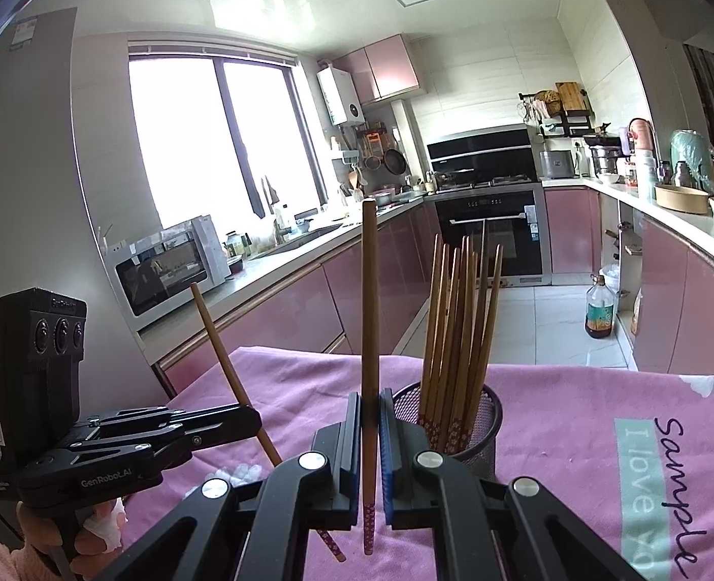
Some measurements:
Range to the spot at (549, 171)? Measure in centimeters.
180.9
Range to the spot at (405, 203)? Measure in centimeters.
195.6
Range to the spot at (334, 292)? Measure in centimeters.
124.3
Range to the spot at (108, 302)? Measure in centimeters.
45.7
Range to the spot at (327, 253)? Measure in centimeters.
121.8
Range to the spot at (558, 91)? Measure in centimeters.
174.6
